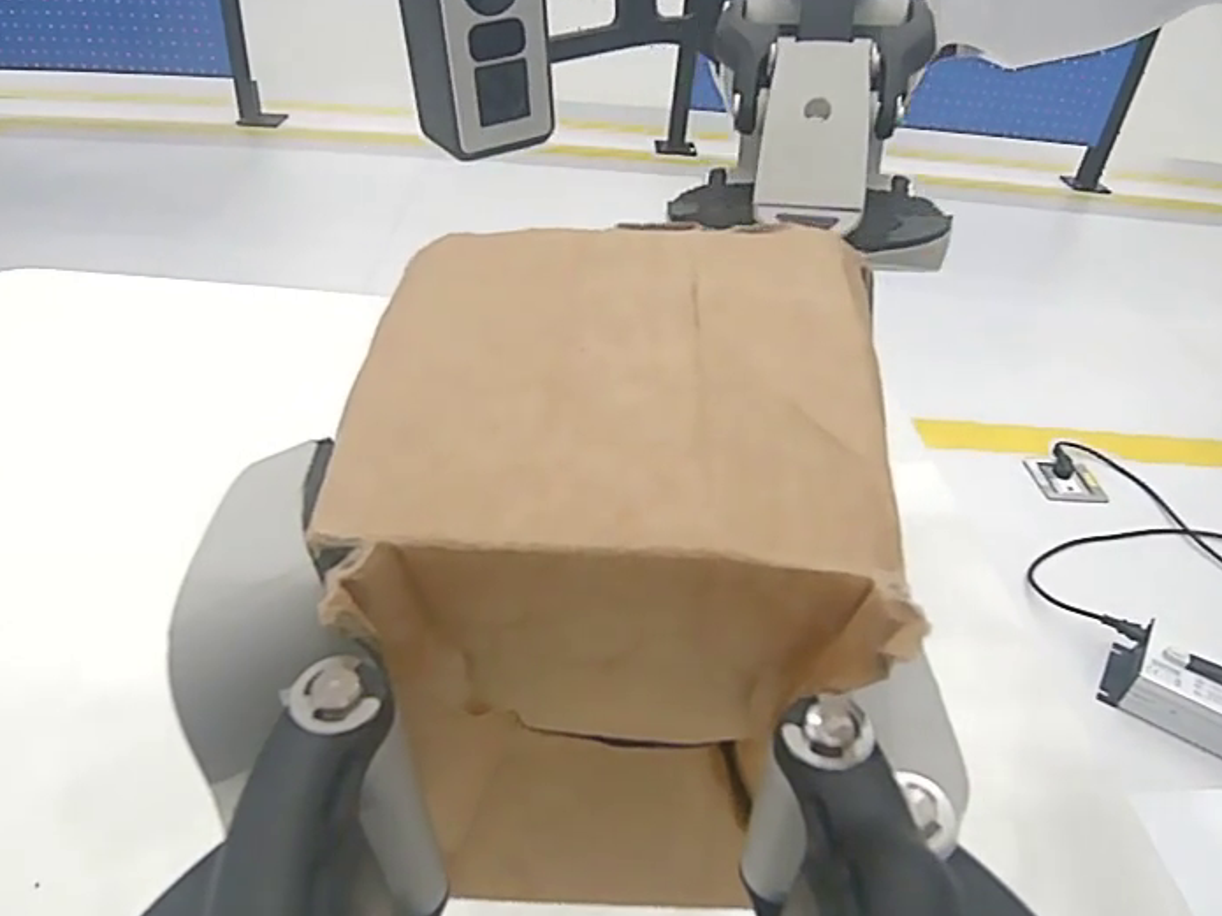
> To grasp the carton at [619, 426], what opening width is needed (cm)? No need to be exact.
7 centimeters
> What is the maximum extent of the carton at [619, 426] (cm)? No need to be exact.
10 centimeters
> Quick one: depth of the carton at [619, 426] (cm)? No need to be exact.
11 centimeters
